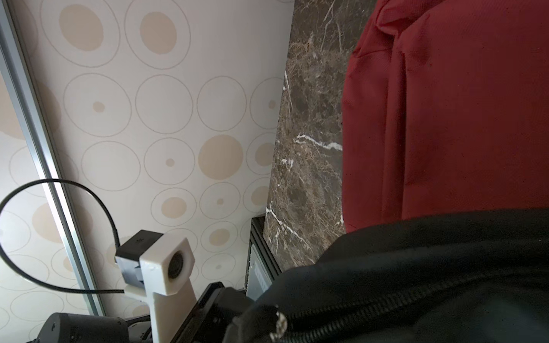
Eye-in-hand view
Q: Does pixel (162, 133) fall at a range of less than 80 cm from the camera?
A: Yes.
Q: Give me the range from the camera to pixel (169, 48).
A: 44.7 cm.
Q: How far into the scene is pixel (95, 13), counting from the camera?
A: 38.4 cm.
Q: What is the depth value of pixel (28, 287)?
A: 51.0 cm.
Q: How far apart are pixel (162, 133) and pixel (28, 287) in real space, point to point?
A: 45.8 cm.
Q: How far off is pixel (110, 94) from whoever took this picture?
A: 43.6 cm.
